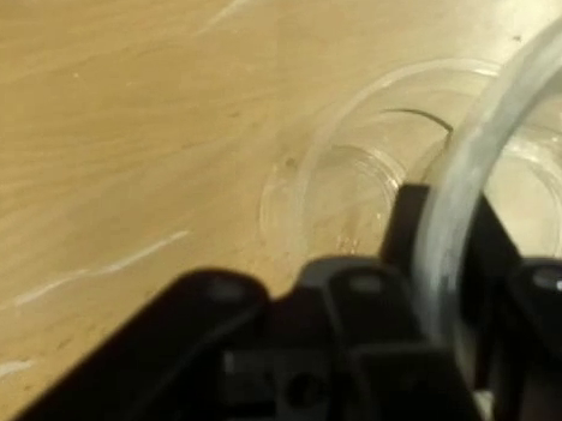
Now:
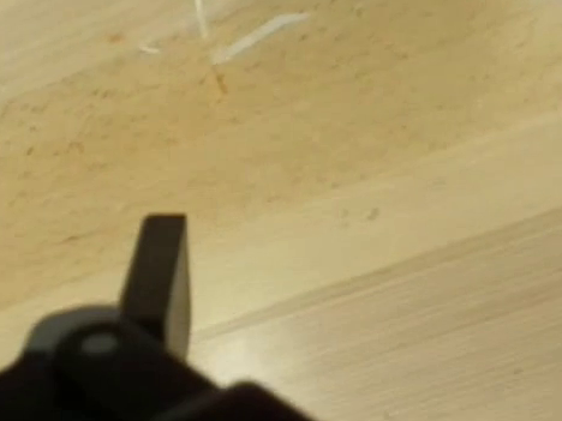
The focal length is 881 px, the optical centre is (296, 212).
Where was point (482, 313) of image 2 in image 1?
out of view
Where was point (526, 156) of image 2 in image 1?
out of view
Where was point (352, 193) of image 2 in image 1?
out of view
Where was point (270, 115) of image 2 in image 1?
out of view
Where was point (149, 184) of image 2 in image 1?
out of view
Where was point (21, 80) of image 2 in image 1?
out of view
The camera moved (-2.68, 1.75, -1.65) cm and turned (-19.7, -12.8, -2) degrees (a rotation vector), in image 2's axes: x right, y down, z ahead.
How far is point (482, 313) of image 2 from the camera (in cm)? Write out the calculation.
In image 1: out of view, so can't triangulate
Estimated depth ≈ 41.3 cm
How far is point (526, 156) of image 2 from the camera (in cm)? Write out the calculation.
In image 1: out of view, so can't triangulate
Estimated depth ≈ 38.1 cm
